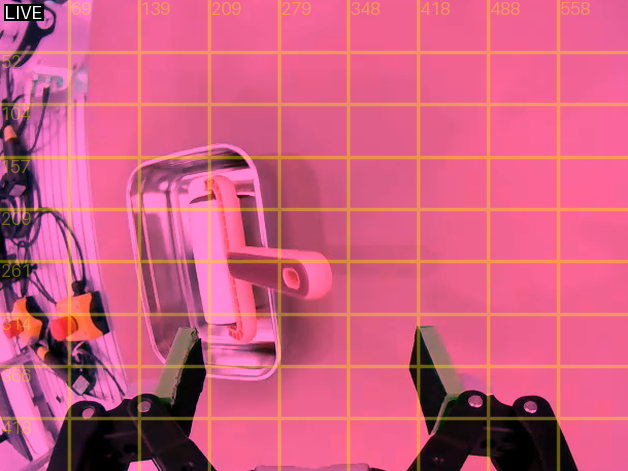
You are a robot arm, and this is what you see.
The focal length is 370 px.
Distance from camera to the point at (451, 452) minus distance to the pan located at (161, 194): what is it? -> About -25.1 centimetres.
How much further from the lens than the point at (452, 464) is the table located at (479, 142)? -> About 19.1 centimetres.
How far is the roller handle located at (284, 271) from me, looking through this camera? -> About 20.5 centimetres.
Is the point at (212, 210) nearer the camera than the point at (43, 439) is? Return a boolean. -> True
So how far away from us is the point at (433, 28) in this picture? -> About 25.9 centimetres.
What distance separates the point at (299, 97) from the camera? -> About 29.8 centimetres.
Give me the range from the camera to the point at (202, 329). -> About 34.5 centimetres.
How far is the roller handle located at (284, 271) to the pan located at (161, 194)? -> About 18.3 centimetres.
